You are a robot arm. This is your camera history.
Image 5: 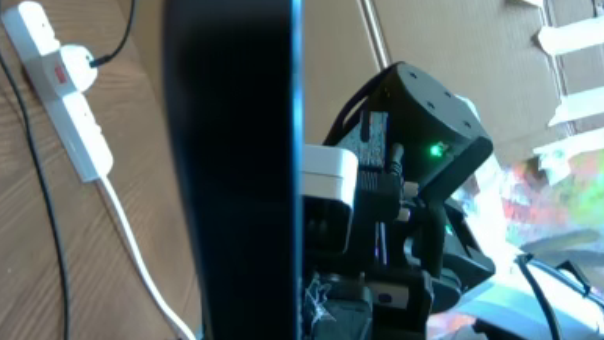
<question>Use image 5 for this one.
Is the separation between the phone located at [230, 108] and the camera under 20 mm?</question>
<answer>nope</answer>
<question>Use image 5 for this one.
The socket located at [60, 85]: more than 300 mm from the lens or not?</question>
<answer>yep</answer>
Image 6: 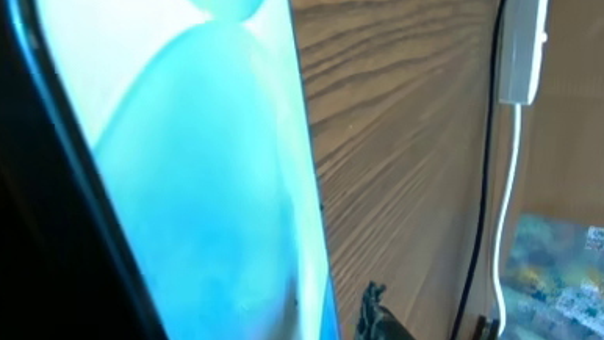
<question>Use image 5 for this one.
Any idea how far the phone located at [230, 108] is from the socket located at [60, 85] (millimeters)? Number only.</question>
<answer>532</answer>
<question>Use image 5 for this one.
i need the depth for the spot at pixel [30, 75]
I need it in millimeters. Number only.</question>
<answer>510</answer>
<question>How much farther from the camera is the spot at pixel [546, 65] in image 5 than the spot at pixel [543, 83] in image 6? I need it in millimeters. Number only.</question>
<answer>172</answer>
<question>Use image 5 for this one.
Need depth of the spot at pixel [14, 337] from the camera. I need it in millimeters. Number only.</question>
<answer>377</answer>
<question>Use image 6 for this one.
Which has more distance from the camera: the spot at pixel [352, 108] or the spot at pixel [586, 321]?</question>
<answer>spot at pixel [586, 321]</answer>
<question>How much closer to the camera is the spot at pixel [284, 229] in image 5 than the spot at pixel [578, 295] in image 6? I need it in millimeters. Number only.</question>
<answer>884</answer>
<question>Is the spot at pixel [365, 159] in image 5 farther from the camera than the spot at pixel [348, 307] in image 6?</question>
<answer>yep</answer>
